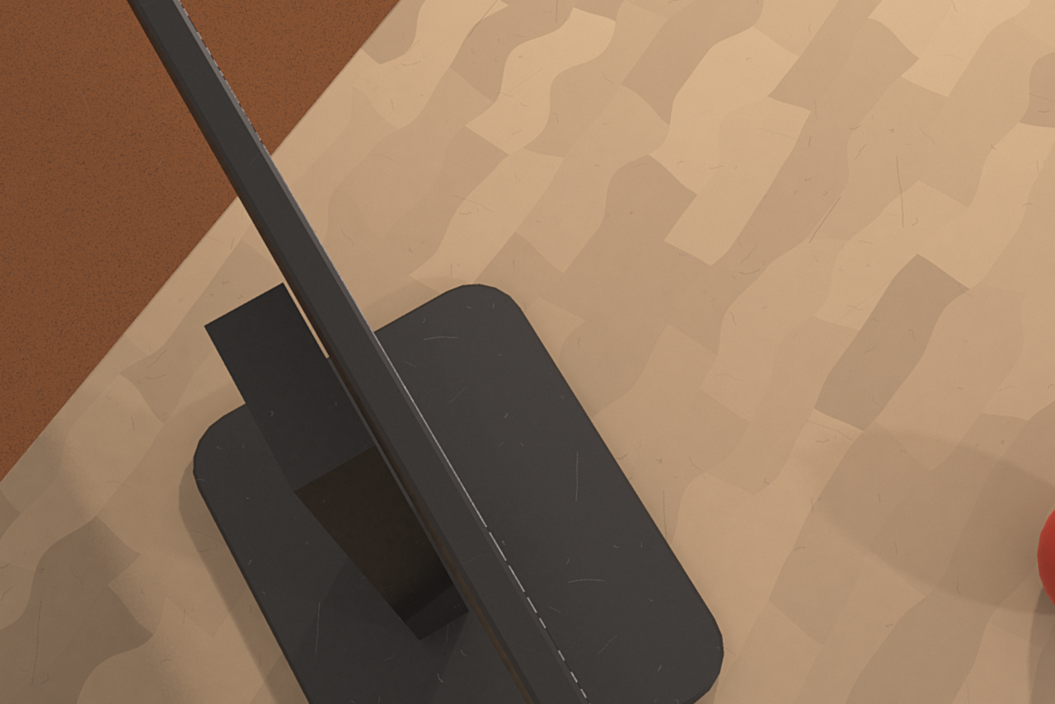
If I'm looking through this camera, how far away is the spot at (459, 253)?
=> 723mm
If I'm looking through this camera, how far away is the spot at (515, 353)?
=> 694mm
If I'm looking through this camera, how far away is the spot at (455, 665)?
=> 649mm
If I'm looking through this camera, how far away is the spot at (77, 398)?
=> 710mm
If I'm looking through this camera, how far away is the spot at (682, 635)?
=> 648mm
